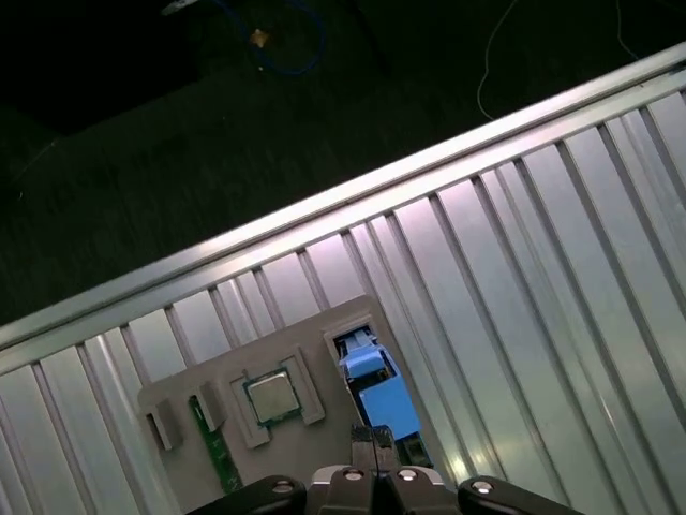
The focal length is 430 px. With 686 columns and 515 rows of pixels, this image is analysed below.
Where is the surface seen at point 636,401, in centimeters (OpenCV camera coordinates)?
(24.3, 11.6, 34.8)

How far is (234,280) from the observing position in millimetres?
352

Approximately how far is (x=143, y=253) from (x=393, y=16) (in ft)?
3.15

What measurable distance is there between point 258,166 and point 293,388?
3.021ft

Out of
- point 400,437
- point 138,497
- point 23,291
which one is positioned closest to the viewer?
point 400,437

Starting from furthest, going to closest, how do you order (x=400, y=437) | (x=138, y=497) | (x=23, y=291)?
(x=23, y=291)
(x=138, y=497)
(x=400, y=437)

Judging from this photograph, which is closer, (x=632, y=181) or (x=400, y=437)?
(x=400, y=437)

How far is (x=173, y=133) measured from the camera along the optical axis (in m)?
1.16

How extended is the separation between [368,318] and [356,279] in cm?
4.5

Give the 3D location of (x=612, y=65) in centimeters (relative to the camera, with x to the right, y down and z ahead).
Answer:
(76.6, -55.7, 119.1)

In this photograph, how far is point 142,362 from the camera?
34.7 centimetres

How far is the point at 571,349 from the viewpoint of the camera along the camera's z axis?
35.0cm

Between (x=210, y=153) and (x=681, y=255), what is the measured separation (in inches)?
42.23

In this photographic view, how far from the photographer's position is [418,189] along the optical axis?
35.7 centimetres

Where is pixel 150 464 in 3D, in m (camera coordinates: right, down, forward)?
(-0.156, 0.163, 0.339)

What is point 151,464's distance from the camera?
0.34 m

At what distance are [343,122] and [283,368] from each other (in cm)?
95.7

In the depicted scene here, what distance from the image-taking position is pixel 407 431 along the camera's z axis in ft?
0.62

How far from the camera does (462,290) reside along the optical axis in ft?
1.15

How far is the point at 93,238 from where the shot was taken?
114.3 cm

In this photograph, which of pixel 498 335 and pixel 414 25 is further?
pixel 414 25

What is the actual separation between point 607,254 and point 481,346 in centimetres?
13.2
